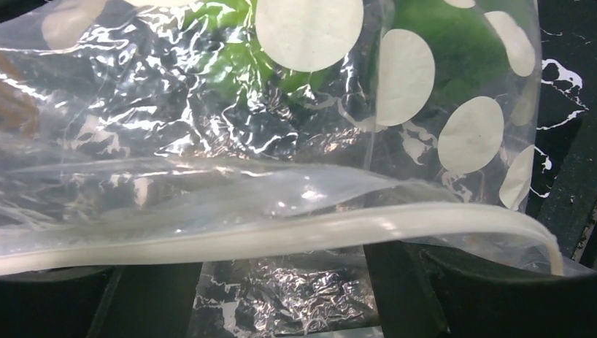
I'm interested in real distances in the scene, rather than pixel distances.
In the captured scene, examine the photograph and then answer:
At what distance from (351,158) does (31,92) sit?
17.4 cm

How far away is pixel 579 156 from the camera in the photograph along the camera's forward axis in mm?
199

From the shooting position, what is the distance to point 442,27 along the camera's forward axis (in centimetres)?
15.9

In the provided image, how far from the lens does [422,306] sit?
0.276ft

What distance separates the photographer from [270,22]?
0.472 ft

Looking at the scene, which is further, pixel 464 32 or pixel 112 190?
pixel 464 32

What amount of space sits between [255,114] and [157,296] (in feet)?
0.290

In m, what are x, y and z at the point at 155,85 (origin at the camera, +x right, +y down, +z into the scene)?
(-0.073, -0.043, 0.159)

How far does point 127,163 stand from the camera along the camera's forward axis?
143mm

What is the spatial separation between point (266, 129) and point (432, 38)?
95 mm

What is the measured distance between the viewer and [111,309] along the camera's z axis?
0.220 ft

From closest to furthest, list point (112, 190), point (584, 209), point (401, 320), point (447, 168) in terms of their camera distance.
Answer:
1. point (401, 320)
2. point (112, 190)
3. point (447, 168)
4. point (584, 209)

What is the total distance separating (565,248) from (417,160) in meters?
0.108

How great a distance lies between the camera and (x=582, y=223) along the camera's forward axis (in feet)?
0.610

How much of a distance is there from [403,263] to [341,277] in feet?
0.244

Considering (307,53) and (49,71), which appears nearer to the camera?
(307,53)

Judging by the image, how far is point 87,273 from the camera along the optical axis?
6.5 cm

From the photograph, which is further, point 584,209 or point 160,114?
point 584,209

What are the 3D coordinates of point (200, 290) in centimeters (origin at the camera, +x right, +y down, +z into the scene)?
(-5.0, 6.2, 15.8)

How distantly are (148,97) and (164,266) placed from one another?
0.321 feet

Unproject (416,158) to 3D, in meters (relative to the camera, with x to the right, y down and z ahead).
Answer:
(0.058, -0.005, 0.156)

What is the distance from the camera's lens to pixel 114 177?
5.52 inches

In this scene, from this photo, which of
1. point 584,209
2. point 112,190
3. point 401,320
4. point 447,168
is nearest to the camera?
point 401,320
